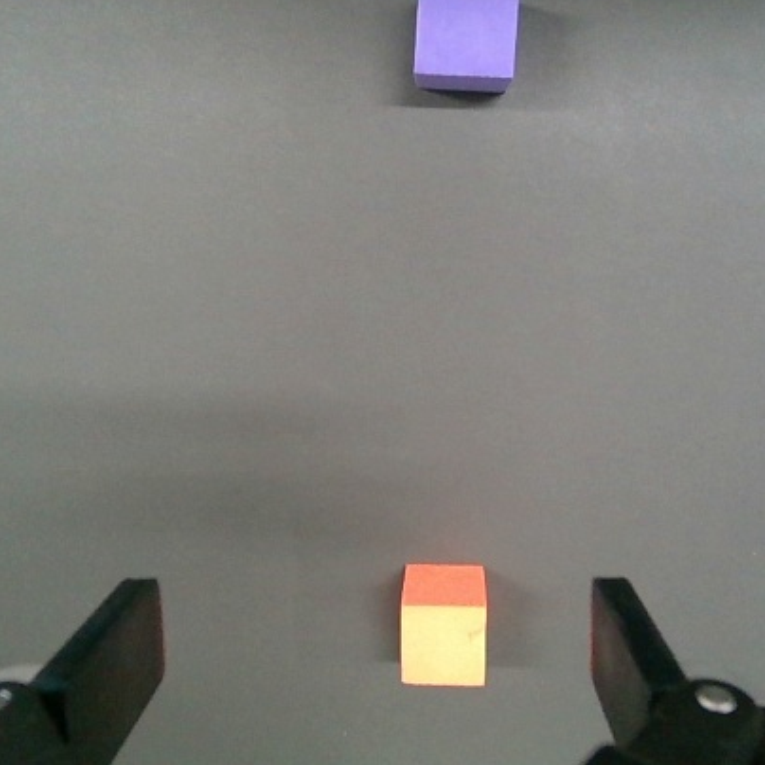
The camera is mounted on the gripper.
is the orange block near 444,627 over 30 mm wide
Yep.
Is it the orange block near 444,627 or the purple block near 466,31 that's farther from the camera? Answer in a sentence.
Of the two, the orange block near 444,627 and the purple block near 466,31, the farther is the orange block.
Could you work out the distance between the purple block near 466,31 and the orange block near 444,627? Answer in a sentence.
distance from the purple block near 466,31 to the orange block near 444,627 is roughly 393 mm
